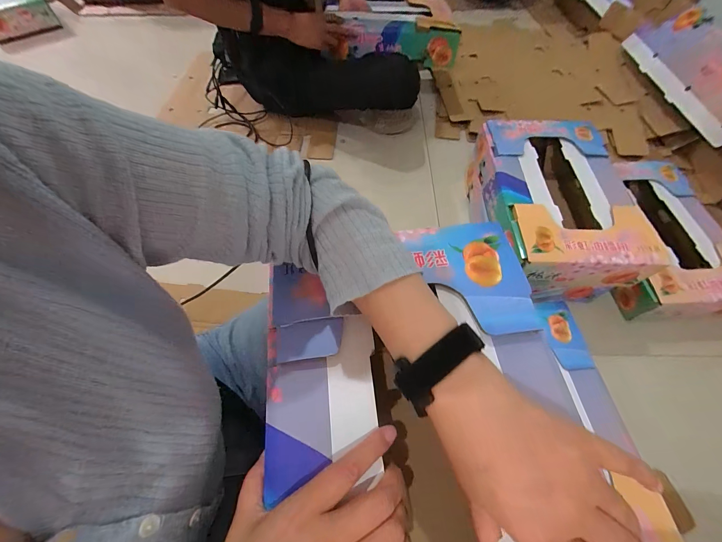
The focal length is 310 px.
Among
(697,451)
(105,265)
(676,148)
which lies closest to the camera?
(105,265)

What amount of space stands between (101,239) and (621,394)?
0.842 metres

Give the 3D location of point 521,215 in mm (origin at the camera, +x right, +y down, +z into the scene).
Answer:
(300, -104, 574)

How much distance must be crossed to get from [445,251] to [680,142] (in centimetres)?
111.7

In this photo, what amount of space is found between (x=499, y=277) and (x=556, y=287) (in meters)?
0.431

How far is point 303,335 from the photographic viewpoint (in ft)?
0.897

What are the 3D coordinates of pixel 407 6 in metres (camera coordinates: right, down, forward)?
(0.144, -0.814, 0.945)

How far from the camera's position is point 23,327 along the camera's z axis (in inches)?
5.67

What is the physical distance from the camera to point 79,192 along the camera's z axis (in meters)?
0.147

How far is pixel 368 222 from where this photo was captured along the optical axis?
243 mm

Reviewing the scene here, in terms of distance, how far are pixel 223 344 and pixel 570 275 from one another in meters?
0.610

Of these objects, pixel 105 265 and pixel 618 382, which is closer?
pixel 105 265

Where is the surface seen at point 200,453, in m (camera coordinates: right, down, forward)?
(-0.123, 0.139, 0.234)

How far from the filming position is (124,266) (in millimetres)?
180

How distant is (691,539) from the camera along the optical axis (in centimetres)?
48.1

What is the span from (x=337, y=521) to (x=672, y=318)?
2.763ft

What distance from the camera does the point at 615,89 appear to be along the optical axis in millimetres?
1032

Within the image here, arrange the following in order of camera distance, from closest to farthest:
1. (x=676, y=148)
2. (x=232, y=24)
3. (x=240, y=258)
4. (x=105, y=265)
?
(x=105, y=265) → (x=240, y=258) → (x=232, y=24) → (x=676, y=148)

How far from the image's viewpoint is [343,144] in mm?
960

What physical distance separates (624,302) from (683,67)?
797 mm

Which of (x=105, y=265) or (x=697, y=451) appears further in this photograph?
(x=697, y=451)

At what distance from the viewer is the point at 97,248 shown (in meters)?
0.163

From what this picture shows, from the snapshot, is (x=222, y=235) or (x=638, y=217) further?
(x=638, y=217)
